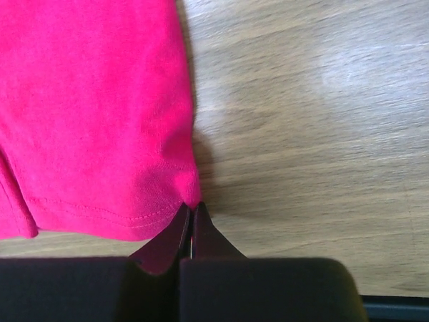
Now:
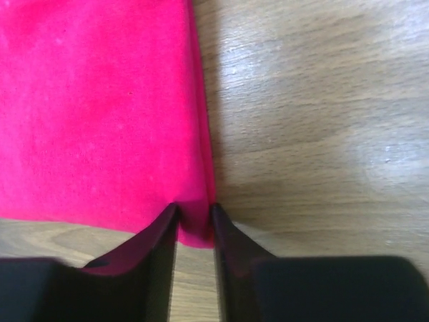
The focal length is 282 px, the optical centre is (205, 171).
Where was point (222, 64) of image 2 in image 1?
moved
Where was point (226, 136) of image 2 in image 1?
moved
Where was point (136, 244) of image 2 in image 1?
on the gripper
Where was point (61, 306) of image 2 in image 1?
on the gripper
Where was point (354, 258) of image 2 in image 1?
on the gripper
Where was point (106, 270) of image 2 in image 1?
on the gripper
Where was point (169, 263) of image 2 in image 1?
on the gripper
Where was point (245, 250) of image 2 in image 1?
on the gripper
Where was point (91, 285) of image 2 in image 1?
on the gripper
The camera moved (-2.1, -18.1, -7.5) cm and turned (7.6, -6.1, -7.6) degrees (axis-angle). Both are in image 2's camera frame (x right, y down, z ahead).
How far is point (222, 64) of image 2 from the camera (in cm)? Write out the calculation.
Match in image 1: it moved, so can't triangulate
Depth by eye ≈ 12.4 cm
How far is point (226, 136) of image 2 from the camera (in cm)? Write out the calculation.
Match in image 1: it moved, so can't triangulate
Depth by eye ≈ 13.5 cm
